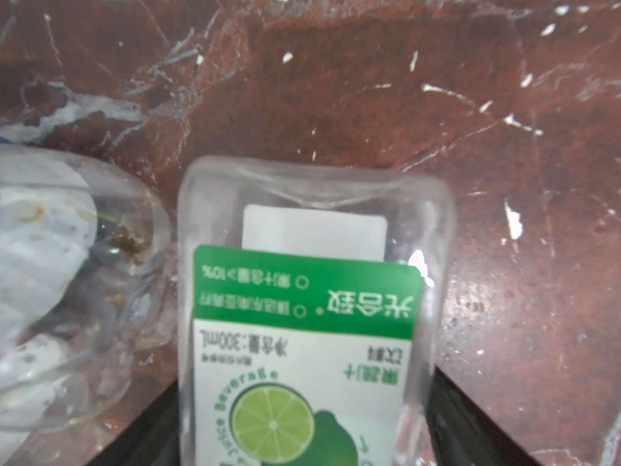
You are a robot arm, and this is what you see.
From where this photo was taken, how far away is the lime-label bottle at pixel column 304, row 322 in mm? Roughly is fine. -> 59 millimeters.
